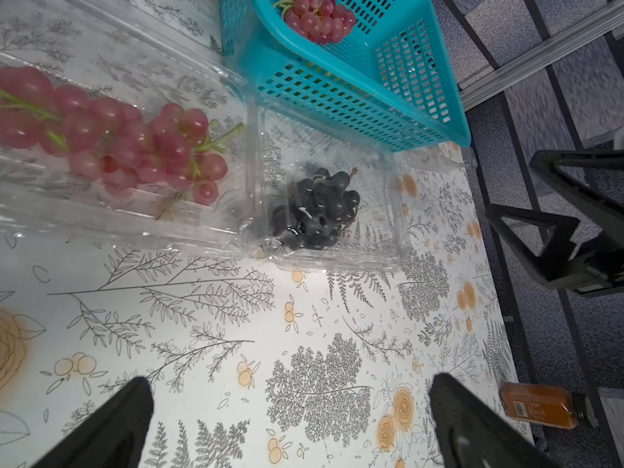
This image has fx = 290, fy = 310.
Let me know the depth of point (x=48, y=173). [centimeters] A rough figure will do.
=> ~16 centimetres
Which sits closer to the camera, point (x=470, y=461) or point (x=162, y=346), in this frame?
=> Point (x=470, y=461)
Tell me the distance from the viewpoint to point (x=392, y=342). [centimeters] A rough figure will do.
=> ~36 centimetres
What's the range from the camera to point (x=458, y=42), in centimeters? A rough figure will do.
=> ~63 centimetres
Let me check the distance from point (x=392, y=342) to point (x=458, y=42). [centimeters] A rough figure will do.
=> ~61 centimetres
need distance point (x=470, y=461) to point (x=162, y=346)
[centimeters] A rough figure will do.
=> ~18 centimetres
